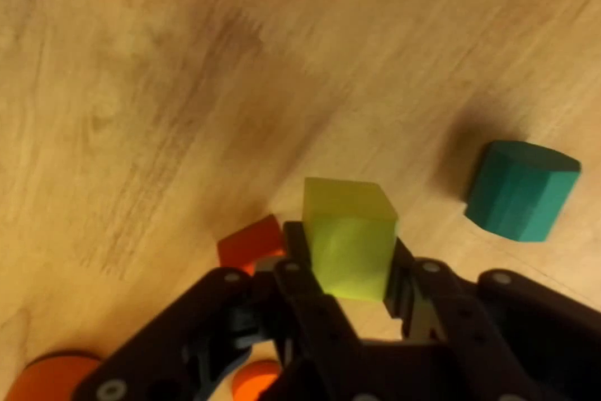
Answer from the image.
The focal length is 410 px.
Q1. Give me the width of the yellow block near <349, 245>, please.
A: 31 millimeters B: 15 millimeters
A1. A

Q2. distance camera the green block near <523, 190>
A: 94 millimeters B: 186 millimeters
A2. B

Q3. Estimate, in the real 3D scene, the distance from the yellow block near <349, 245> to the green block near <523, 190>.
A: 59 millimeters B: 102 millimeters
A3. B

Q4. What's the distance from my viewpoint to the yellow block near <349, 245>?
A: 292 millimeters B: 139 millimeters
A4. B

